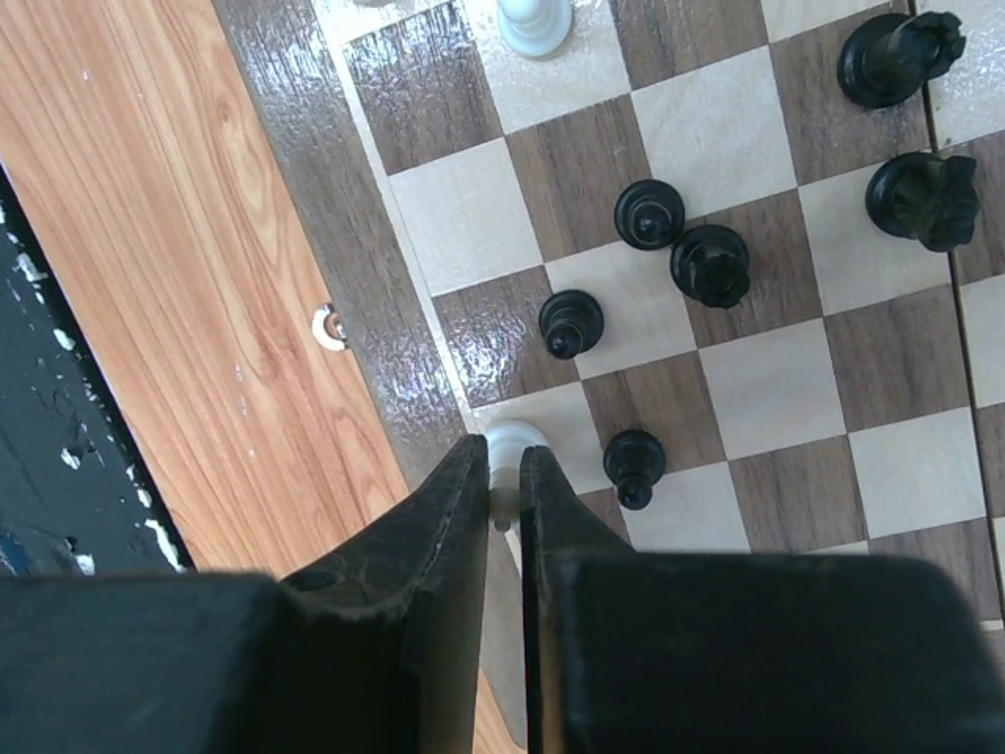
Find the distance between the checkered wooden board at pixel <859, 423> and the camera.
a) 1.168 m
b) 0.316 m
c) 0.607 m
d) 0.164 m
d
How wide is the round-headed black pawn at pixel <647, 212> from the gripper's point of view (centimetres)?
1.5 cm.
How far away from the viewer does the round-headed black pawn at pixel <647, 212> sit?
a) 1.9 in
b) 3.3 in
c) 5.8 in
c
